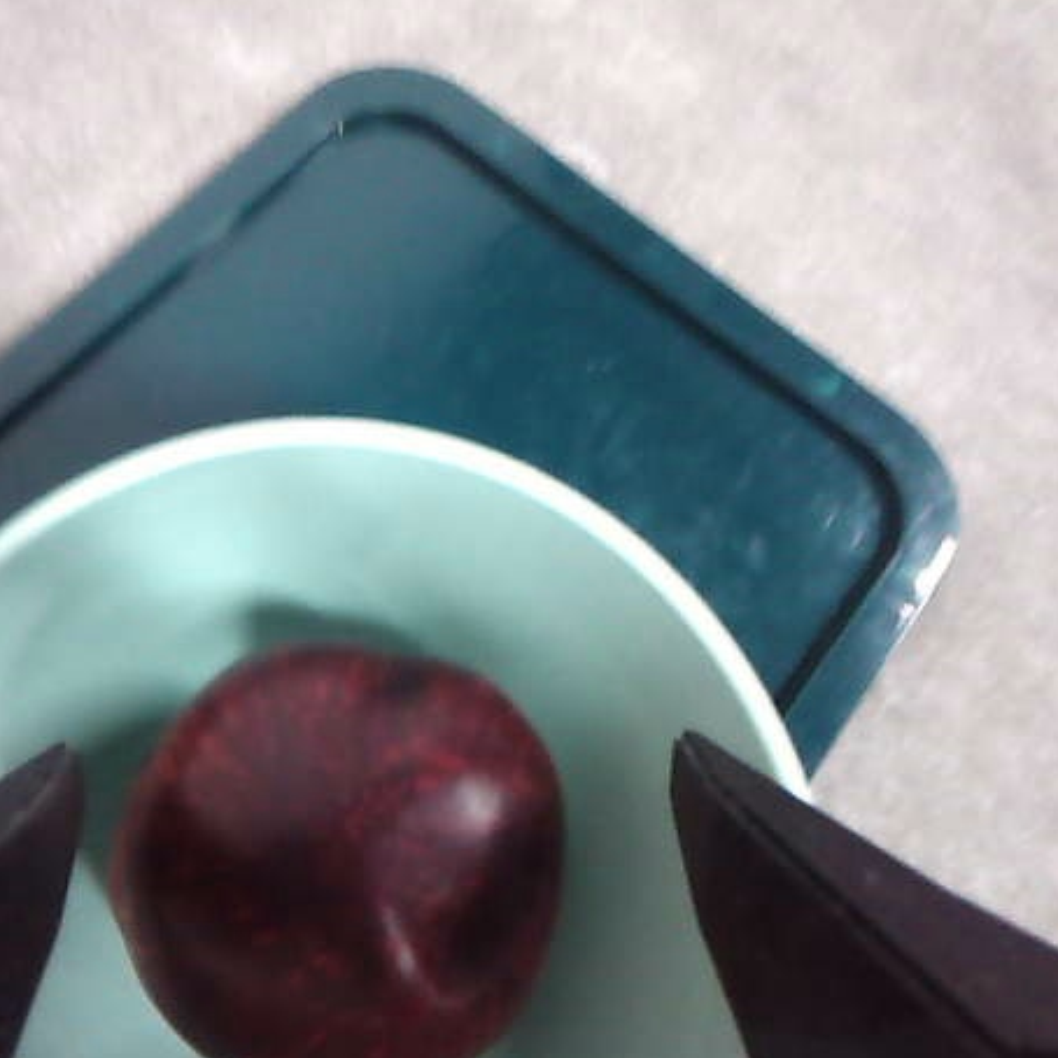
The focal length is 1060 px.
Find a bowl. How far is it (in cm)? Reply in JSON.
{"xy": [231, 541], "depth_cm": 16.3}
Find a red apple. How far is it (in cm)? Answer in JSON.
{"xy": [334, 875], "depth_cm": 12.6}
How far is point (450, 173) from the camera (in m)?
0.23
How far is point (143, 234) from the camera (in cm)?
22.0
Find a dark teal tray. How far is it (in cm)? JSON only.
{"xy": [397, 257], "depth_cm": 22.3}
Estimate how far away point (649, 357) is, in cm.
22.1
